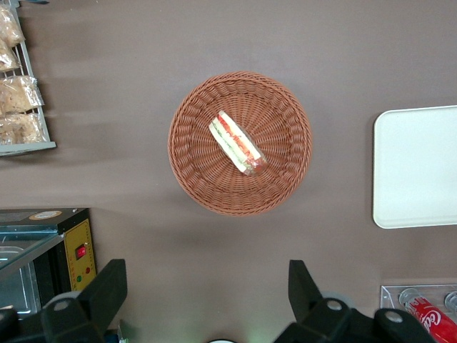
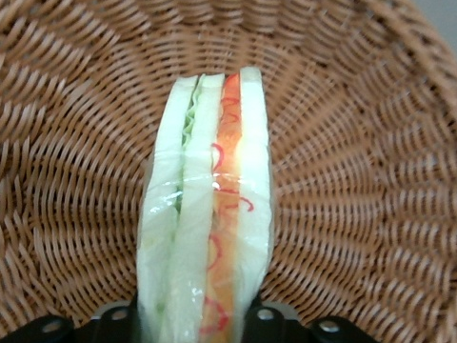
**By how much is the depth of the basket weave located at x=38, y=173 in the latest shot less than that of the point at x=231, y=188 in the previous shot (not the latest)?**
0.402 m.

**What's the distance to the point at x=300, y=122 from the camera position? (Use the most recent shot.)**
0.219 m.

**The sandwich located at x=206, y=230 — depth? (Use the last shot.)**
0.131 m.

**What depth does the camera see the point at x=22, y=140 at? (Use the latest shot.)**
0.211 m.

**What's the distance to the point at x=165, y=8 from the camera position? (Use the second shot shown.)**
0.203 m.

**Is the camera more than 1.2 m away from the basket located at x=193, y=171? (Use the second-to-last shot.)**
Nope.

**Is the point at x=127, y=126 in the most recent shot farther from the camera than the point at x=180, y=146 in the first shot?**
Nope.

